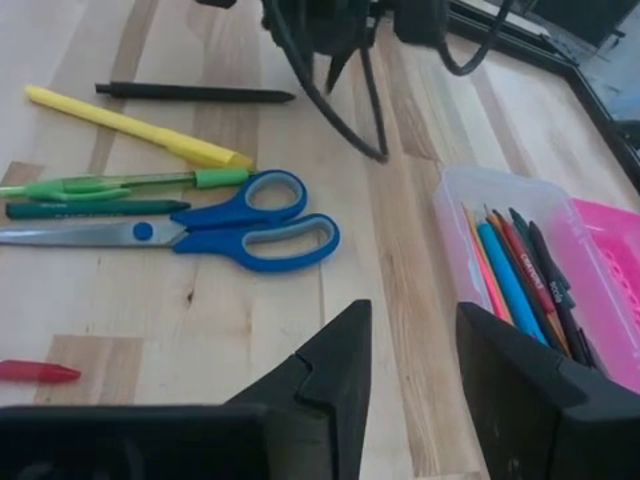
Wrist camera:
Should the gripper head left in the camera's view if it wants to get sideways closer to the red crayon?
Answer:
Yes
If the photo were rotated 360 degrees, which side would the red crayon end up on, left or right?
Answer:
Left
